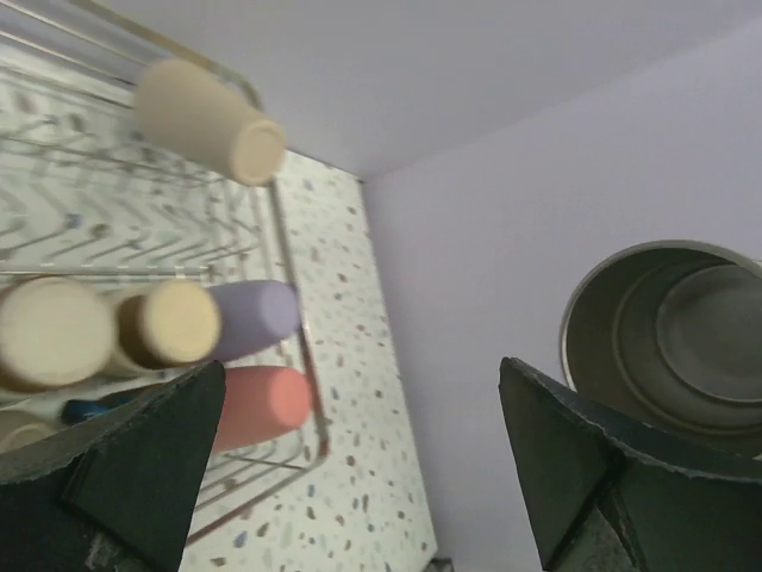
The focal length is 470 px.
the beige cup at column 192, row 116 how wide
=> 2.7 in
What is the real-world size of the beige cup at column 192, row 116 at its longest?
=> 5.7 in
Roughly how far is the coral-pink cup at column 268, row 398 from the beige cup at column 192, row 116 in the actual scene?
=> 9.8 in
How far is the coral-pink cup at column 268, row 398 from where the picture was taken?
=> 14.9 in
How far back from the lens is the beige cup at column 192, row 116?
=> 15.6 in
